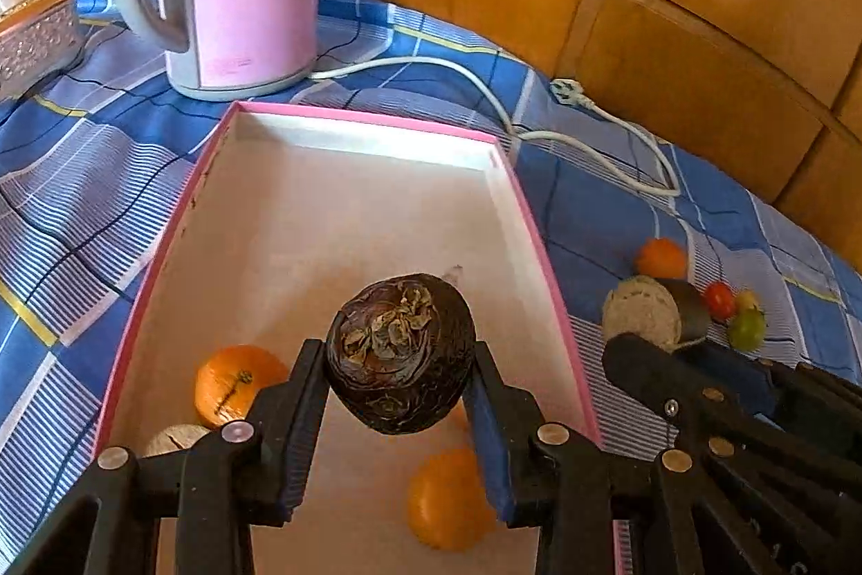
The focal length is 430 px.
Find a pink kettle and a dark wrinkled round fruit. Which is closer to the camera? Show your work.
Pink kettle: pixel (232, 21), depth ≈ 27.3 cm
Dark wrinkled round fruit: pixel (402, 339), depth ≈ 10.1 cm
Compare the depths: 10.1 < 27.3
Closer to the camera: dark wrinkled round fruit
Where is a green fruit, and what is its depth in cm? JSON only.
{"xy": [748, 326], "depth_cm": 22.2}
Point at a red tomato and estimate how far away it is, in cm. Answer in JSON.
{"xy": [717, 295], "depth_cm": 24.5}
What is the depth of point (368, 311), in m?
0.108
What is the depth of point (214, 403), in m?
0.128
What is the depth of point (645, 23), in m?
0.365
